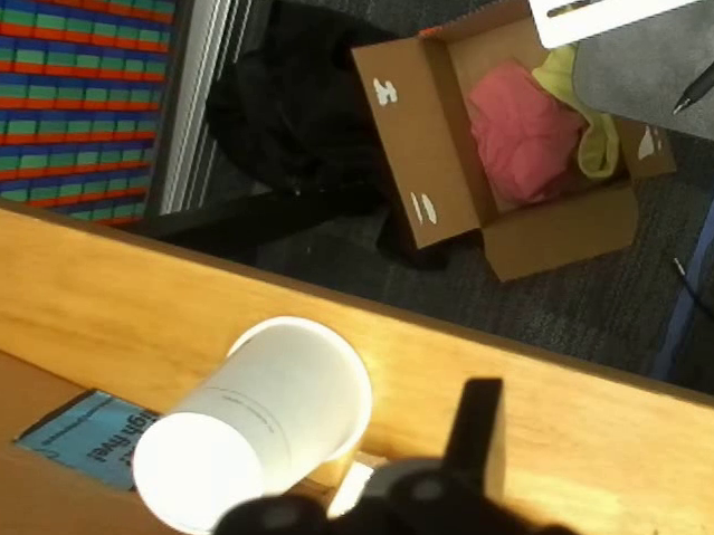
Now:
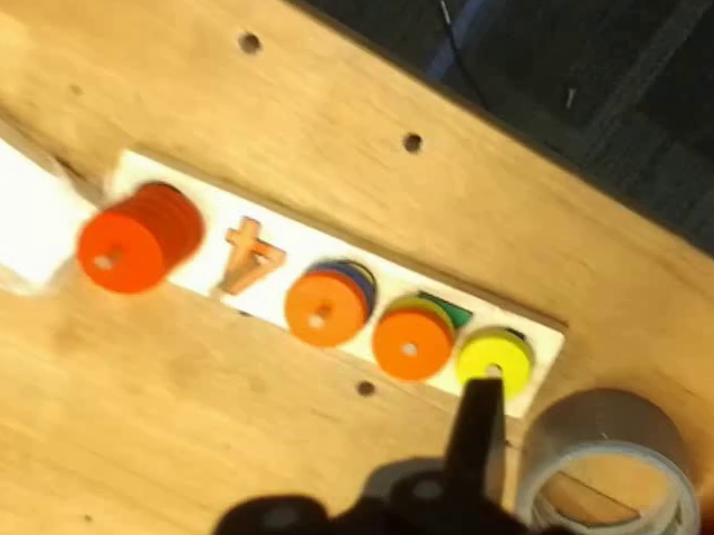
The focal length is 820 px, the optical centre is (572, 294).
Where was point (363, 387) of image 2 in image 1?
out of view
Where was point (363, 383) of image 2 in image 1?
out of view
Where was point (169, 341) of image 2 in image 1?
out of view
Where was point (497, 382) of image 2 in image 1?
moved
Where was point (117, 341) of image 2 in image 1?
out of view
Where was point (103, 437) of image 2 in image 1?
out of view
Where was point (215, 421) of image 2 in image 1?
out of view
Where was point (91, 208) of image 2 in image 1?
out of view
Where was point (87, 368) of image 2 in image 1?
out of view
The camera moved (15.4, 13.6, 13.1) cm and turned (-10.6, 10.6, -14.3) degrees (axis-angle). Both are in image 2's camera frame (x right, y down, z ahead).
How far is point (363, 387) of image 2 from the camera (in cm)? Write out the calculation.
Match in image 1: out of view, so can't triangulate
Depth by eye ≈ 41.9 cm
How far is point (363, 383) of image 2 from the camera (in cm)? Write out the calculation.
Match in image 1: out of view, so can't triangulate
Depth by eye ≈ 41.8 cm
